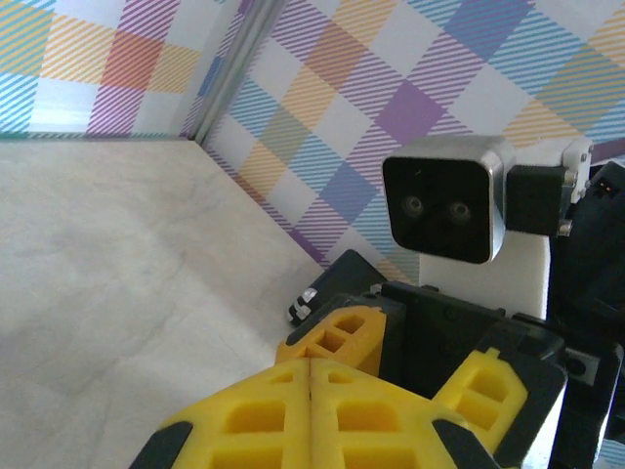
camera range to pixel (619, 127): 537 millimetres.
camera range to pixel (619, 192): 168 millimetres.
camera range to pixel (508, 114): 589 millimetres.
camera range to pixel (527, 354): 116 millimetres.
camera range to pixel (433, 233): 147 millimetres.
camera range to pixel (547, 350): 117 millimetres.
